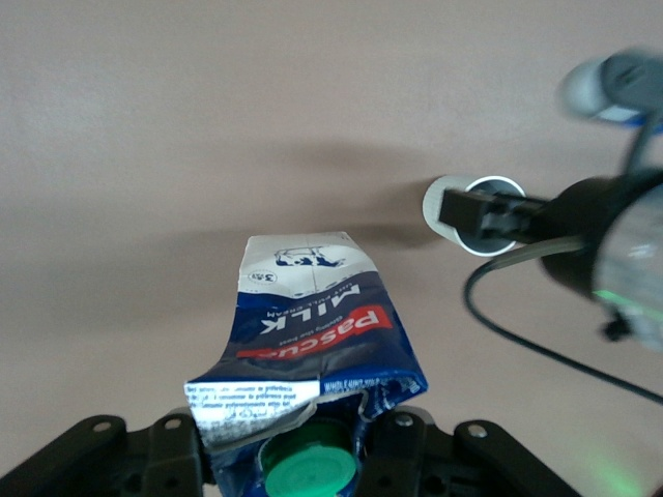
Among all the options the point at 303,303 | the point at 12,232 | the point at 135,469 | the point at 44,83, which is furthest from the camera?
the point at 12,232

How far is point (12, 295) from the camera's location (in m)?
0.45

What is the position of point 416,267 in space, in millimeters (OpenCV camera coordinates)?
(103, 18, 503)

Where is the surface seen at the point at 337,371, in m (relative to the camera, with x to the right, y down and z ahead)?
(0.001, 0.030, 0.103)

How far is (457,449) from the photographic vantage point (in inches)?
3.97

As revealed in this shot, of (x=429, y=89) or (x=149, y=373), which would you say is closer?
(x=429, y=89)

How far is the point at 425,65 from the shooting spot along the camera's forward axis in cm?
44.4

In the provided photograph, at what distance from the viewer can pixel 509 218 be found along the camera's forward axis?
0.869 feet

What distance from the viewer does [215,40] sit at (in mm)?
410

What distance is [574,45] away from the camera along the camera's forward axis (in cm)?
46.1

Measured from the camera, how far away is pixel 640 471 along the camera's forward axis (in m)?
0.65

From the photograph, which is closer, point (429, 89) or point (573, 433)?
point (429, 89)

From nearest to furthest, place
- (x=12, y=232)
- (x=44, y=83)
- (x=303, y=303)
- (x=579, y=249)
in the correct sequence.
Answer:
(x=303, y=303) → (x=579, y=249) → (x=44, y=83) → (x=12, y=232)

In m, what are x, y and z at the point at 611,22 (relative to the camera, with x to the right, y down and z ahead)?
(0.320, -0.267, 0.461)

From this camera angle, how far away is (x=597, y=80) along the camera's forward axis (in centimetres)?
19.3

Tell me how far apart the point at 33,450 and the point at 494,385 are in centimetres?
60.7

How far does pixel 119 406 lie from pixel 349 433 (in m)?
0.49

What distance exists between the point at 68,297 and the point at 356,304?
0.44 meters

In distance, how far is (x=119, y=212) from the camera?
0.44 m

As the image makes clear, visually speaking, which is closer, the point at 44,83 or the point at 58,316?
the point at 44,83

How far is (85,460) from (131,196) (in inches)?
15.70

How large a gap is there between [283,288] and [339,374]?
0.06 m

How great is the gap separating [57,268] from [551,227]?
48.6cm
